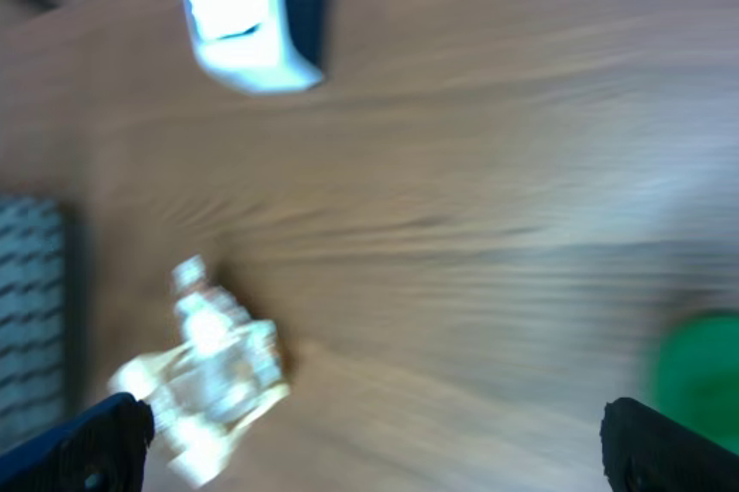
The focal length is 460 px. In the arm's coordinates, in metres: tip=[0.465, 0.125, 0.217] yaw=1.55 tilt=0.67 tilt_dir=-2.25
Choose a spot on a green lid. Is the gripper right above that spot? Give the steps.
Green lid: pixel (735, 388)
Going straight down, the gripper lands at: (578, 298)
Gap right in the image ≈ 0.072 m
Gap up in the image ≈ -0.020 m
Image right, in the arm's axes = (cos(yaw), sin(yaw)) = (cos(1.55), sin(1.55)) = (0.021, 1.000)
Image up, in the arm's axes = (-sin(yaw), cos(yaw)) = (-1.000, 0.021)
Move = gap right · image right + gap up · image up = 0.072 · (0.021, 1.000) + (-0.020) · (-1.000, 0.021) = (0.022, 0.072) m
Goal = tip + move = (0.465, 0.125) + (0.022, 0.072) = (0.487, 0.197) m
Length of the move = √(0.022² + 0.072²) = 0.075 m
Lined up (within 0.02 m)? 0.075 ≥ 0.02, so no
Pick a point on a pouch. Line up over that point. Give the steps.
Pouch: pixel (208, 372)
Going straight down, the gripper lands at: (578, 298)
Gap right in the image ≈ -0.307 m
Gap up in the image ≈ -0.088 m
Image right, in the arm's axes = (cos(yaw), sin(yaw)) = (cos(1.55), sin(1.55)) = (0.021, 1.000)
Image up, in the arm's axes = (-sin(yaw), cos(yaw)) = (-1.000, 0.021)
Move = gap right · image right + gap up · image up = -0.307 · (0.021, 1.000) + (-0.088) · (-1.000, 0.021) = (0.082, -0.309) m
Goal = tip + move = (0.465, 0.125) + (0.082, -0.309) = (0.547, -0.184) m
Length of the move = √(0.082² + (-0.309)²) = 0.320 m
Lined up before the move (within 0.02 m)? 0.320 ≥ 0.02, so no
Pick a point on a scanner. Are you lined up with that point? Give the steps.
Scanner: pixel (250, 35)
Going straight down, the gripper lands at: (578, 298)
Gap right in the image ≈ -0.225 m
Gap up in the image ≈ 0.188 m
Image right, in the arm's axes = (cos(yaw), sin(yaw)) = (cos(1.55), sin(1.55)) = (0.021, 1.000)
Image up, in the arm's axes = (-sin(yaw), cos(yaw)) = (-1.000, 0.021)
Move = gap right · image right + gap up · image up = -0.225 · (0.021, 1.000) + 0.188 · (-1.000, 0.021) = (-0.193, -0.221) m
Goal = tip + move = (0.465, 0.125) + (-0.193, -0.221) = (0.272, -0.096) m
Length of the move = √((-0.193)² + (-0.221)²) = 0.293 m
Lined up (within 0.02 m)? 0.293 ≥ 0.02, so no
